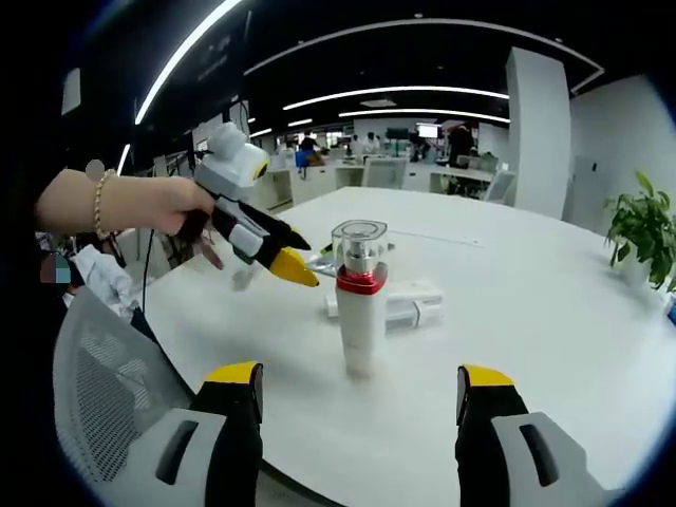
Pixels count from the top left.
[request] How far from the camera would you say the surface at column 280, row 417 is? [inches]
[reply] ~7.3 inches
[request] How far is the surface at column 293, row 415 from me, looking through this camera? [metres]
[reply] ~0.189 metres
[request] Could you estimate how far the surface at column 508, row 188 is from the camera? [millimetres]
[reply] ~1629 millimetres
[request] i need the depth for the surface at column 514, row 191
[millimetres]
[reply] ~2133 millimetres
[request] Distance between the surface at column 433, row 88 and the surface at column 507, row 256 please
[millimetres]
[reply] ~4864 millimetres
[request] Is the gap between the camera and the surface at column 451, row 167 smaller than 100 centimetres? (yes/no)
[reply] no
